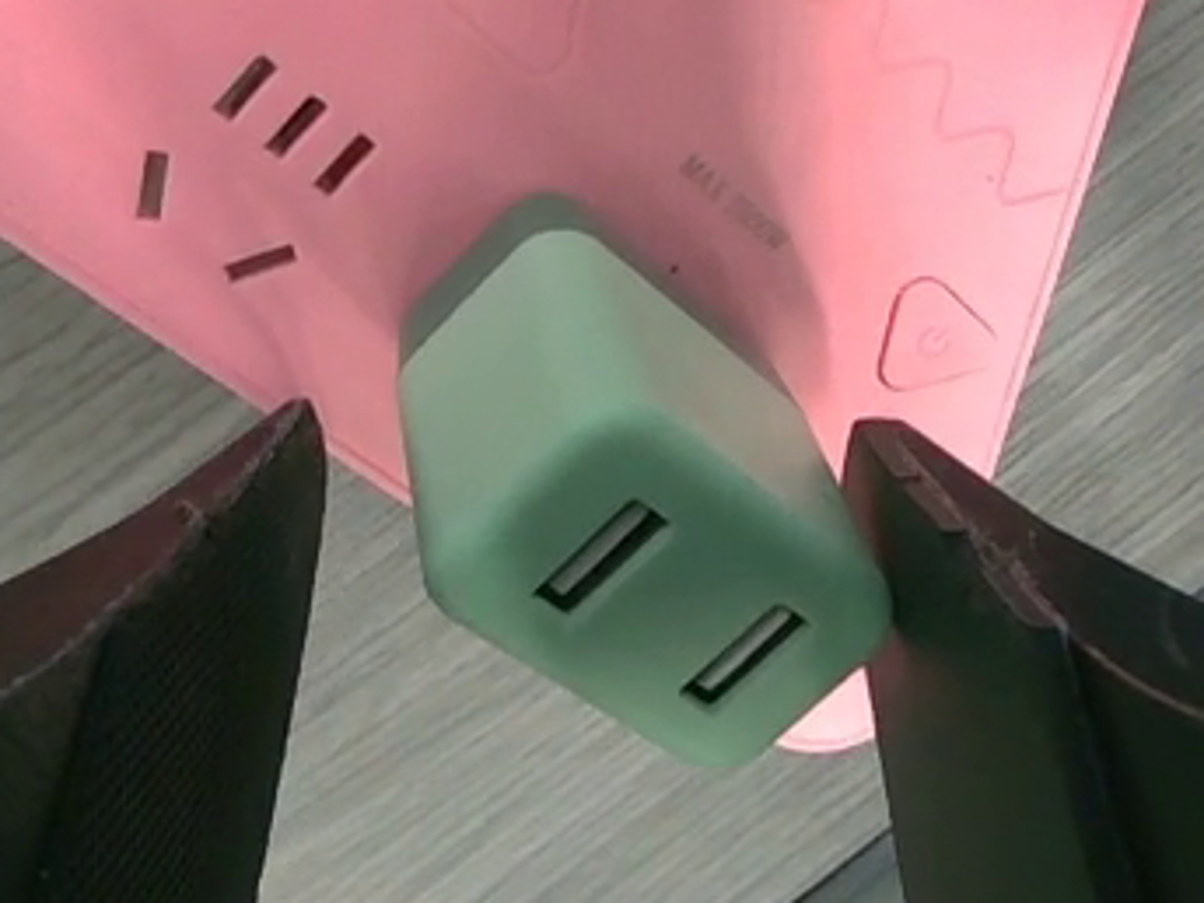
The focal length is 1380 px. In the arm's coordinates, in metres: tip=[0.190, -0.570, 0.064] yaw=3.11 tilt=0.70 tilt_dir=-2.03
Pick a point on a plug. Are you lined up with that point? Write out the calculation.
Plug: pixel (635, 523)
Where the gripper would land if lowered vertically: (595, 438)
Offset right in the picture: about -0.008 m, after correcting for the viewing angle (in raw pixels, the point is right of the landing spot)
Offset up in the picture: about 0.007 m, after correcting for the viewing angle (in raw pixels, the point is below the landing spot)
Picture right, in the arm's axes = (cos(yaw), sin(yaw)) = (cos(3.11), sin(3.11)) = (-1.000, 0.032)
Picture up, in the arm's axes = (-sin(yaw), cos(yaw)) = (-0.032, -1.000)
Move = offset right * picture right + offset up * picture up = -0.008 * (-1.000, 0.032) + 0.007 * (-0.032, -1.000) = (0.008, -0.007) m
Goal = tip + move = (0.190, -0.570) + (0.008, -0.007) = (0.198, -0.577) m
Length of the move = sqrt(0.008^2 + (-0.007)^2) = 0.011 m
Lined up (within 0.02 m)? 0.011 < 0.02, so yes
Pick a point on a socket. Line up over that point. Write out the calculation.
Socket: pixel (782, 1)
Where the gripper would land if lowered vertically: (595, 438)
Offset right in the picture: about 0.019 m
Offset up in the picture: about 0.047 m
Picture right, in the arm's axes = (cos(yaw), sin(yaw)) = (cos(3.11), sin(3.11)) = (-1.000, 0.032)
Picture up, in the arm's axes = (-sin(yaw), cos(yaw)) = (-0.032, -1.000)
Move = offset right * picture right + offset up * picture up = 0.019 * (-1.000, 0.032) + 0.047 * (-0.032, -1.000) = (-0.021, -0.046) m
Goal = tip + move = (0.190, -0.570) + (-0.021, -0.046) = (0.169, -0.616) m
Length of the move = sqrt((-0.021)^2 + (-0.046)^2) = 0.051 m
Lined up already (within 0.02 m)? 0.051 >= 0.02, so no
